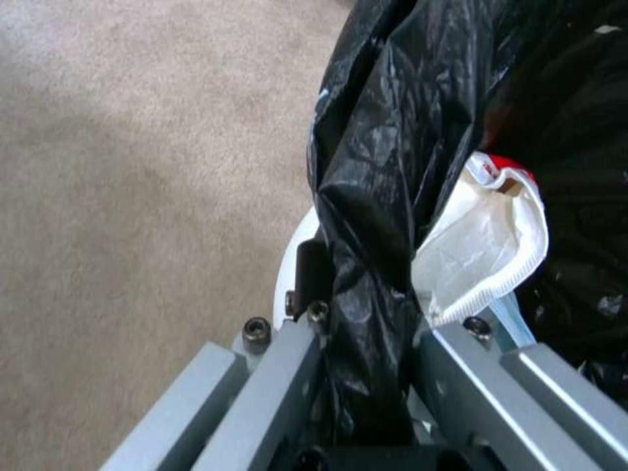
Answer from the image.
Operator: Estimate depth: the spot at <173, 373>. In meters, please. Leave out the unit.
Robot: 0.447
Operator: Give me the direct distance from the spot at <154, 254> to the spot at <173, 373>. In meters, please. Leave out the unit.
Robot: 0.152
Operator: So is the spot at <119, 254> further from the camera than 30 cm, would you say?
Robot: yep
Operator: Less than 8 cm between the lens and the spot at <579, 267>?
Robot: nope
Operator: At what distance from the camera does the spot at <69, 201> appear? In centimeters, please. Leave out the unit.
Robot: 51.6
